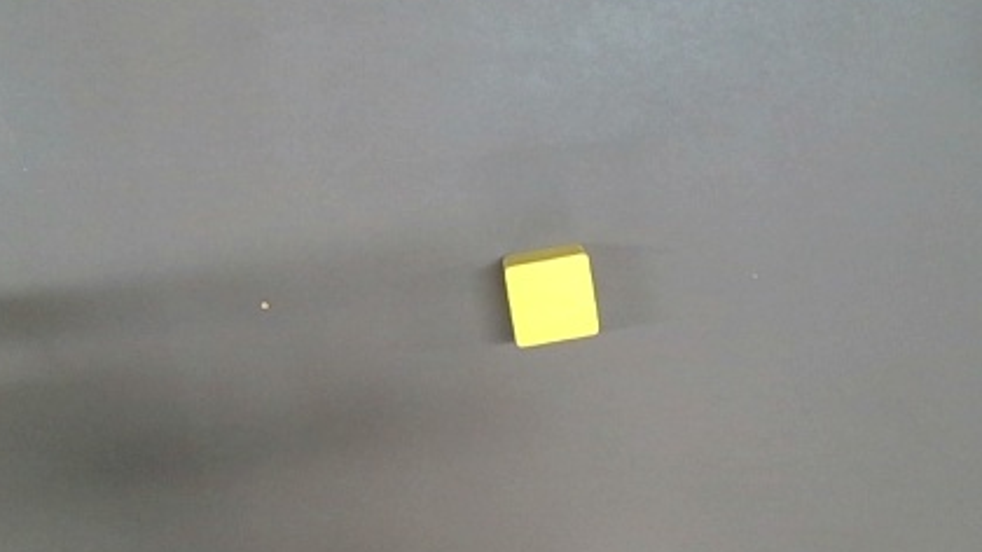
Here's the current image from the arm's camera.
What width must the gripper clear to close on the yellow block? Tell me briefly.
Approximately 0.048 m.
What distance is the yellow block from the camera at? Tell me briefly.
Depth: 0.533 m.
